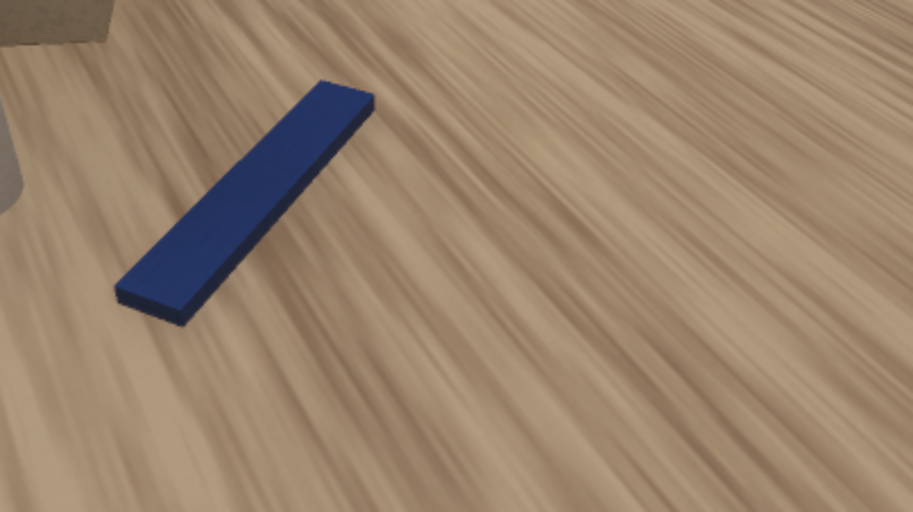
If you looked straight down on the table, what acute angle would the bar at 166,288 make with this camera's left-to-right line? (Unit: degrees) 68 deg.
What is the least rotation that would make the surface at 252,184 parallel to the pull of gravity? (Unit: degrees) 90 deg.
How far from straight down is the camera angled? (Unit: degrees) 48 deg.
